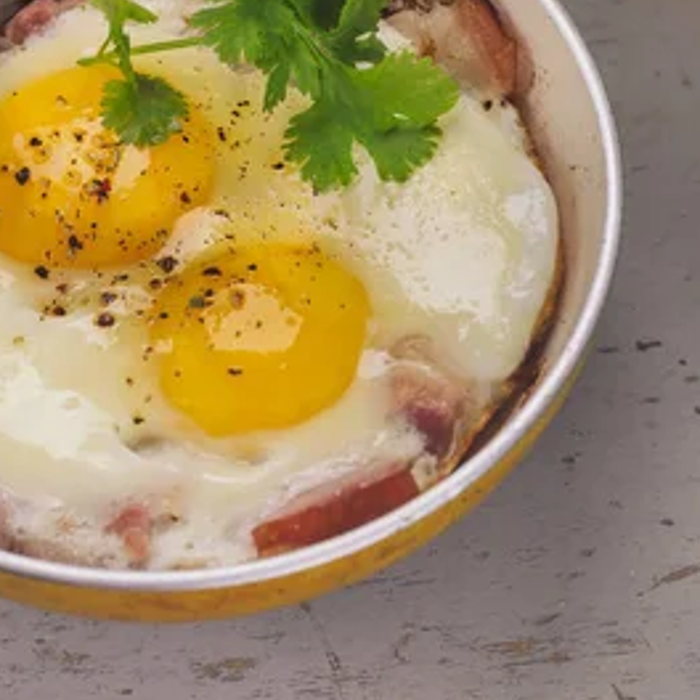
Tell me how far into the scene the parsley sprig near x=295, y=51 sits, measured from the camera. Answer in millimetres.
411 millimetres
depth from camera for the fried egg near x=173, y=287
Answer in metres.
0.412 metres
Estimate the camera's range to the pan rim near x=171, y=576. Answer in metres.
0.362 metres
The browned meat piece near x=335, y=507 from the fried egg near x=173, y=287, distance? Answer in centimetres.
5.1 centimetres
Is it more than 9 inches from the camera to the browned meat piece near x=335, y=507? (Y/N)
Y
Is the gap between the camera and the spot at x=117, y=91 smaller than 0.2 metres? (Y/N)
N
